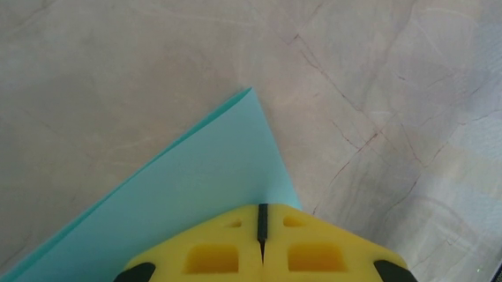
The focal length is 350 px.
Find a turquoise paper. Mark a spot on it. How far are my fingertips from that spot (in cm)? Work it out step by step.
Where the fingertips would meet: at (262, 223), depth ≈ 9.3 cm
Turquoise paper: at (224, 166), depth ≈ 8.2 cm
Forward = object depth - fingertip depth = 8.2 - 9.3 = -1.1 cm
Right of the fingertips ≈ -0.9 cm
Down from the fingertips ≈ -1.8 cm
Distance = √(forward² + right² + down²) = √((-1.1)² + (-0.9)² + (-1.8)²) = 2.3 cm
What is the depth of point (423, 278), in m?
0.20
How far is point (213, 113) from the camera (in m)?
0.08
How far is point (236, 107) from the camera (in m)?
0.08
